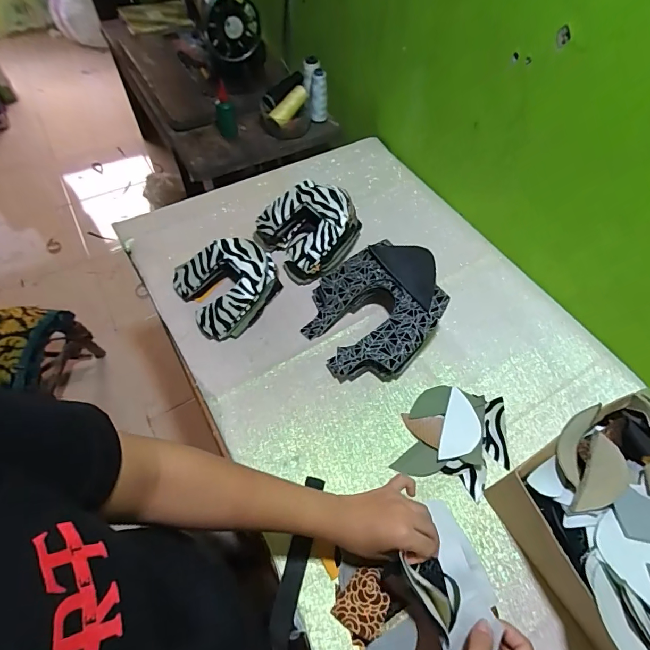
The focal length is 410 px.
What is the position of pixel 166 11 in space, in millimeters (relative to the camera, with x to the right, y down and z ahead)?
(-473, -937, 1229)

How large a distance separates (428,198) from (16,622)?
34.19 inches

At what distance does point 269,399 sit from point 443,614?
13.11 inches

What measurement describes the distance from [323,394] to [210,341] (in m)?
0.201

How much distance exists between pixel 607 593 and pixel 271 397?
0.438 metres

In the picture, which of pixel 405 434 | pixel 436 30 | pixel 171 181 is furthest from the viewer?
pixel 171 181

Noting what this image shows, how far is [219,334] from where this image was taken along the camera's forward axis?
65.2 cm

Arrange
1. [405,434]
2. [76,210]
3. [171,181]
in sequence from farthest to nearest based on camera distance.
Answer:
[76,210] > [171,181] > [405,434]

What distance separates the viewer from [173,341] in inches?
25.60

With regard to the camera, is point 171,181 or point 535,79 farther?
point 171,181

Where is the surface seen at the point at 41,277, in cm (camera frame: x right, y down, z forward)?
(-112.4, -18.9, 164.0)

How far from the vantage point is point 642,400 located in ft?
1.610

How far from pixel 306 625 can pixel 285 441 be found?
20.8 centimetres

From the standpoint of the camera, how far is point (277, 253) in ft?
2.551

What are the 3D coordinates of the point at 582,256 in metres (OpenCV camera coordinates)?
(0.401, -0.107, 0.635)

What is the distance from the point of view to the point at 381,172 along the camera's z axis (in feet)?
2.913

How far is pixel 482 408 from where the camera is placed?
594 millimetres

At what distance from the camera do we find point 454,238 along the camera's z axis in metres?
0.789

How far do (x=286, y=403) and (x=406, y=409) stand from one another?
0.573ft

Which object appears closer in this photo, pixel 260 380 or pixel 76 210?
pixel 260 380

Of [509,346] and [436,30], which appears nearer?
[509,346]

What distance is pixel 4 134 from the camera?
1.992 m

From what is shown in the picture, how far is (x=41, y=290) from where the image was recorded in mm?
1616
